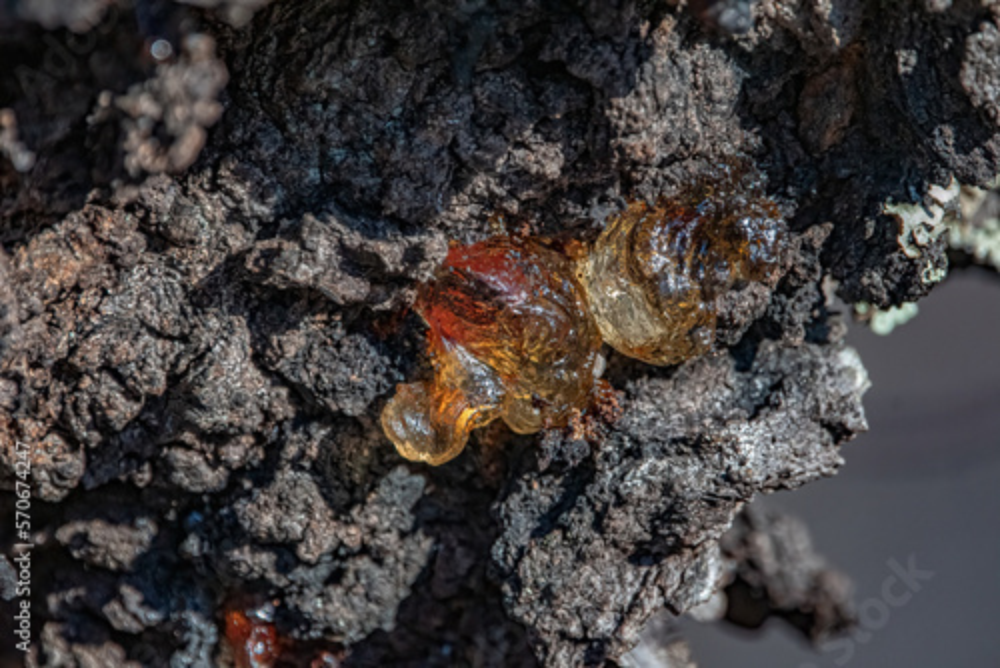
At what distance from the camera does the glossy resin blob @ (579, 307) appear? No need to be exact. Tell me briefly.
The glossy resin blob @ (579, 307) appears at a camera distance of 0.15 m.
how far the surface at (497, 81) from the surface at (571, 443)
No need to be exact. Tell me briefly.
Straight-line distance, the surface at (497, 81) to the surface at (571, 443): 0.04 m.
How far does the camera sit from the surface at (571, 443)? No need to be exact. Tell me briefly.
The z-distance from the camera to the surface at (571, 443) is 0.15 m.
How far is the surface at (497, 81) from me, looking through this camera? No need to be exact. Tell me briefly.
The range from the camera to the surface at (497, 81) is 0.14 m.
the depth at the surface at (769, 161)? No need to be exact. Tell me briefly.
The surface at (769, 161) has a depth from the camera of 0.15 m.
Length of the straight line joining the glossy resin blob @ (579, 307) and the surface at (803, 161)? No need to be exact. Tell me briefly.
The glossy resin blob @ (579, 307) and the surface at (803, 161) sit about 0.03 m from each other.
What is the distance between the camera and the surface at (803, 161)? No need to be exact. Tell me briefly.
The depth of the surface at (803, 161) is 0.15 m.
